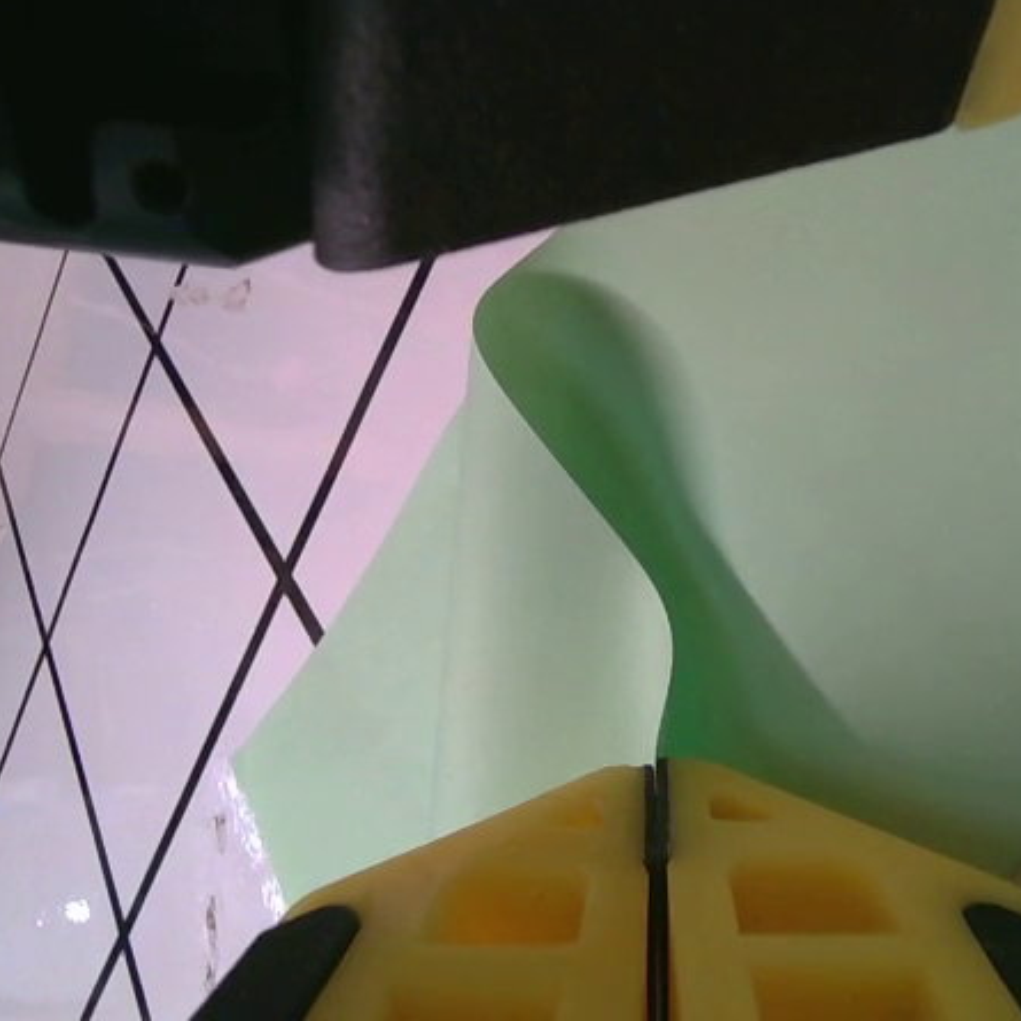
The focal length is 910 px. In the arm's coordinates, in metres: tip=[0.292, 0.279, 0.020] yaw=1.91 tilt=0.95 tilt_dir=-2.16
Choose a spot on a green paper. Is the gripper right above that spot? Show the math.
Green paper: pixel (1019, 441)
Spot straight below the gripper: (721, 805)
Error right in the picture: about 0.038 m
Error up in the picture: about 0.034 m
Picture right, in the arm's axes = (cos(yaw), sin(yaw)) = (cos(1.91), sin(1.91)) = (-0.333, 0.943)
Picture up, in the arm's axes = (-sin(yaw), cos(yaw)) = (-0.943, -0.333)
Move = error right * picture right + error up * picture up = 0.038 * (-0.333, 0.943) + 0.034 * (-0.943, -0.333) = (-0.045, 0.025) m
New position = tip + move = (0.292, 0.279) + (-0.045, 0.025) = (0.247, 0.304) m
Length of the move = sqrt((-0.045)^2 + 0.025^2) = 0.051 m
Lined up (within 0.02 m)? 0.051 >= 0.02, so no
